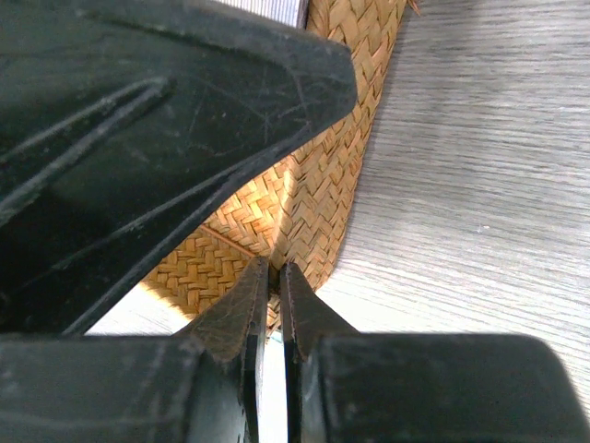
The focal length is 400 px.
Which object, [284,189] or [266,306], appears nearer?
[266,306]

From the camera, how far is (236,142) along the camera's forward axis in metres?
0.070

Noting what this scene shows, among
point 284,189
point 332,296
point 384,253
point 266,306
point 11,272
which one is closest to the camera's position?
point 11,272

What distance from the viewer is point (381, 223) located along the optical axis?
18.1 centimetres

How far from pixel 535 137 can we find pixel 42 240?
14.6 centimetres

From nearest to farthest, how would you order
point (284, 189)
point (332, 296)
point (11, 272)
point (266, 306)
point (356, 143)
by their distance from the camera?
point (11, 272) < point (266, 306) < point (284, 189) < point (356, 143) < point (332, 296)

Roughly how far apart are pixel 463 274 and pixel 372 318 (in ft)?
0.178

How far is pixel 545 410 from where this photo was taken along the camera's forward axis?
0.031 m

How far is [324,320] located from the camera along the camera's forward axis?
8.9 centimetres

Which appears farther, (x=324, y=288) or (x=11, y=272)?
(x=324, y=288)

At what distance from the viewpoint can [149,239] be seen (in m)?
0.071

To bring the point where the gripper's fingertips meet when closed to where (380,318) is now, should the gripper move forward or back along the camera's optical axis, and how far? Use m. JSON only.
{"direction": "forward", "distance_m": 0.052}

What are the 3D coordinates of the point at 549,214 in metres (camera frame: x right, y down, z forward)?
(0.090, -0.002, 0.143)

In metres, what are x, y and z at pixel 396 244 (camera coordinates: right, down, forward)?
(0.046, 0.010, 0.180)

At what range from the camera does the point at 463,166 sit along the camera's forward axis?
15.3cm

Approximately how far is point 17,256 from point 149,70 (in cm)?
3.8

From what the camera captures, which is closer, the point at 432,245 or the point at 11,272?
the point at 11,272

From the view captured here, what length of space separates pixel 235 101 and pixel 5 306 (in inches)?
2.00

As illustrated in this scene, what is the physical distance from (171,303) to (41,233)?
96 millimetres

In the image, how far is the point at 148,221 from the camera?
2.80 inches

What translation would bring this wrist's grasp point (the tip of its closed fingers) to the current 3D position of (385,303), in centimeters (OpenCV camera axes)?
(5.2, 2.2, 4.7)

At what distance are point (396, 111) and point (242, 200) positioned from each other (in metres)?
0.078

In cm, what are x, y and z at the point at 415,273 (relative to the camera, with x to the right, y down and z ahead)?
(5.4, 2.3, 18.1)

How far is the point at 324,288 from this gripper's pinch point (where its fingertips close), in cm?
7.1

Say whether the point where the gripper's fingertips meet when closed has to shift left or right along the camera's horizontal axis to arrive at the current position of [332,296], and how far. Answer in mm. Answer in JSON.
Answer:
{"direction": "right", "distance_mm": 27}

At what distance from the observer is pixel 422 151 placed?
15.9 cm

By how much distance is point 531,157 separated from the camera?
0.140m
